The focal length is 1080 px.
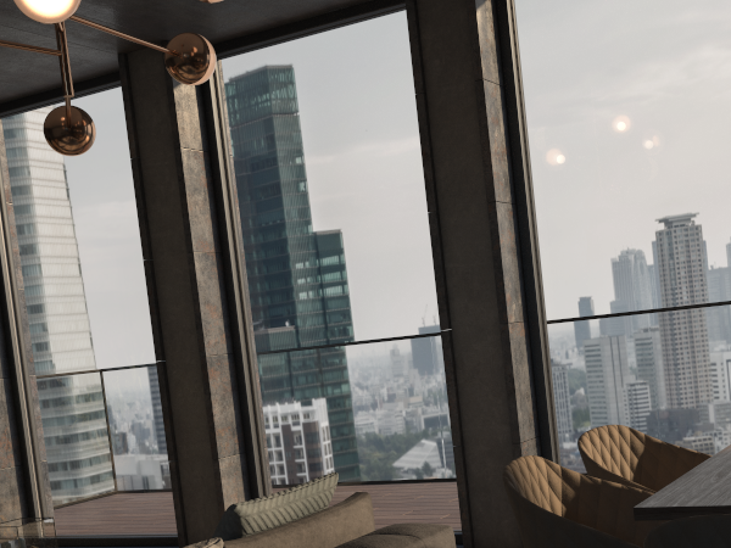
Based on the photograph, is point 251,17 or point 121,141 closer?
point 251,17

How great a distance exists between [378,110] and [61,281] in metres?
2.59

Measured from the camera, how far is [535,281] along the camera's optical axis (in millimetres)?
5521

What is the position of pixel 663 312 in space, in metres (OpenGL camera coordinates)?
(1.46, -0.18, -5.21)

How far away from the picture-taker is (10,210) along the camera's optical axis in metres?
7.50

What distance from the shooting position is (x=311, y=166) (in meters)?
6.26

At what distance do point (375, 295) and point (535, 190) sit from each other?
3.59ft

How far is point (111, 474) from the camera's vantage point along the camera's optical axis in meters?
7.08

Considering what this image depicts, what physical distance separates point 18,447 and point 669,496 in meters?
5.99

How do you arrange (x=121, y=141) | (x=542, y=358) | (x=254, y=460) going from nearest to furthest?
(x=542, y=358)
(x=254, y=460)
(x=121, y=141)

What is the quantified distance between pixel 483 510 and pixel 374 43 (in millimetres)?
2593

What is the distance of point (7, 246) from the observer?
24.7ft

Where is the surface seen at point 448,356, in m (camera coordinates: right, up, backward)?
(0.43, -0.42, -5.48)

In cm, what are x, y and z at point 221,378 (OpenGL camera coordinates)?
(-85, -62, -638)

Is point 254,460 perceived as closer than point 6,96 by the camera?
Yes

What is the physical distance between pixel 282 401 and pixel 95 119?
7.23ft

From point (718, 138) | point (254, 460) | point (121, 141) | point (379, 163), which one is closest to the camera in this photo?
point (718, 138)

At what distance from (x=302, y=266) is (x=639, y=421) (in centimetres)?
216

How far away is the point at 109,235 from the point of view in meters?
7.05

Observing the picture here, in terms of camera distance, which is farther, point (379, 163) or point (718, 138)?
point (379, 163)

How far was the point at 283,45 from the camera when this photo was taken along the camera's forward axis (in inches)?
250

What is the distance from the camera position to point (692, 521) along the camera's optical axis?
1762 mm

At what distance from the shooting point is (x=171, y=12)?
5.93 m
